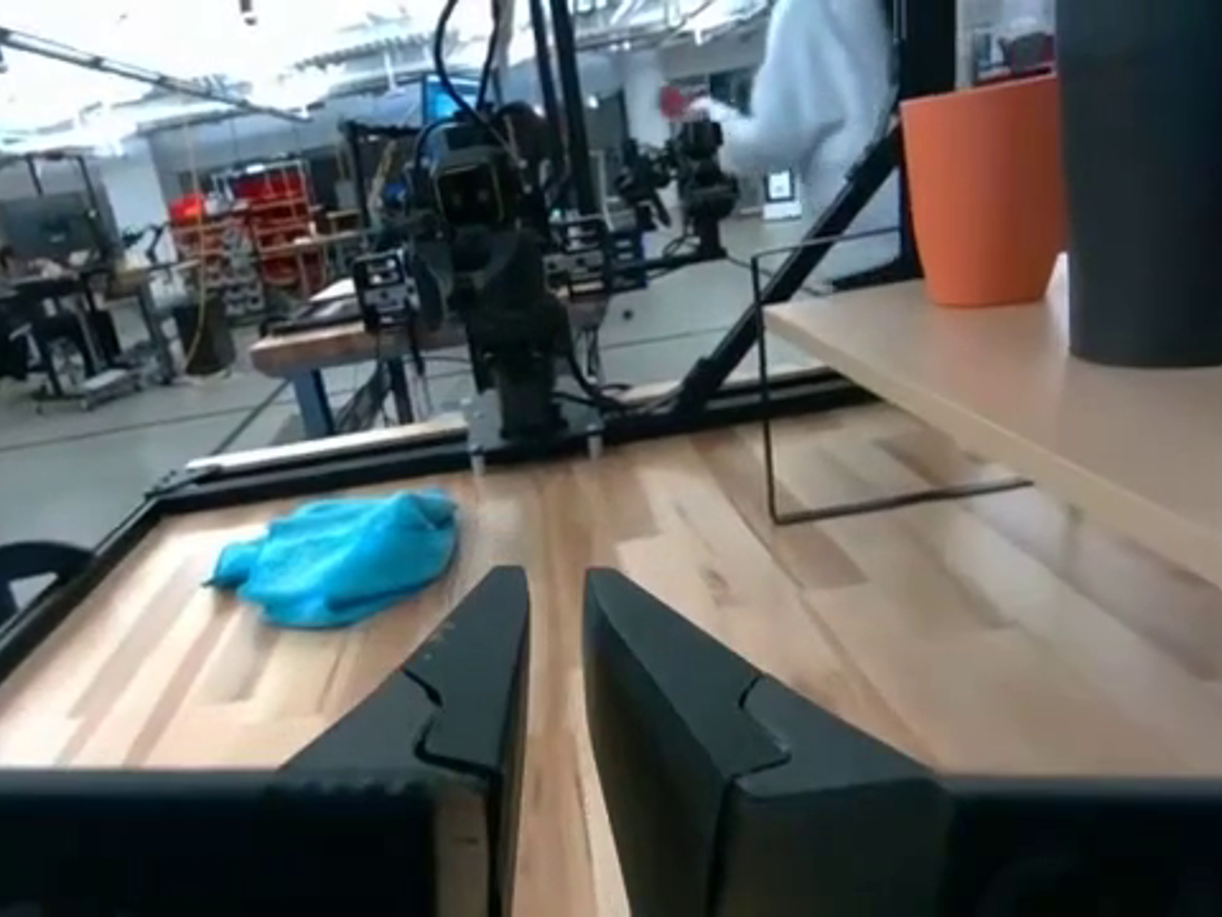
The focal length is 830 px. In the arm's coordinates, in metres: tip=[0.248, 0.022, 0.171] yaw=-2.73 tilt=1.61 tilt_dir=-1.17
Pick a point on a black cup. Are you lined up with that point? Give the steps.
Black cup: at (1174, 177)
Going straight down, the gripper lands: below the picture
Offset right in the picture ≈ 0.222 m
Offset up in the picture ≈ 0.187 m
Picture right, in the arm's axes = (cos(yaw), sin(yaw)) = (cos(-2.73), sin(-2.73)) = (-0.916, -0.400)
Picture up, in the arm's axes = (-sin(yaw), cos(yaw)) = (0.400, -0.916)
Move = offset right * picture right + offset up * picture up = 0.222 * (-0.916, -0.400) + 0.187 * (0.400, -0.916) = (-0.129, -0.260) m
Goal = tip + move = (0.248, 0.022) + (-0.129, -0.260) = (0.119, -0.238) m
Distance to move = sqrt((-0.129)^2 + (-0.260)^2) = 0.290 m
Lined up (within 0.02 m)? 0.290 >= 0.02, so no
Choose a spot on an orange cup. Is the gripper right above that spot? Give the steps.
Orange cup: at (983, 189)
Going straight down, the gripper lands: below the picture
Offset right in the picture ≈ 0.231 m
Offset up in the picture ≈ 0.312 m
Picture right, in the arm's axes = (cos(yaw), sin(yaw)) = (cos(-2.73), sin(-2.73)) = (-0.916, -0.400)
Picture up, in the arm's axes = (-sin(yaw), cos(yaw)) = (0.400, -0.916)
Move = offset right * picture right + offset up * picture up = 0.231 * (-0.916, -0.400) + 0.312 * (0.400, -0.916) = (-0.087, -0.378) m
Goal = tip + move = (0.248, 0.022) + (-0.087, -0.378) = (0.161, -0.356) m
Distance to move = sqrt((-0.087)^2 + (-0.378)^2) = 0.388 m
Lined up (within 0.02 m)? 0.388 >= 0.02, so no
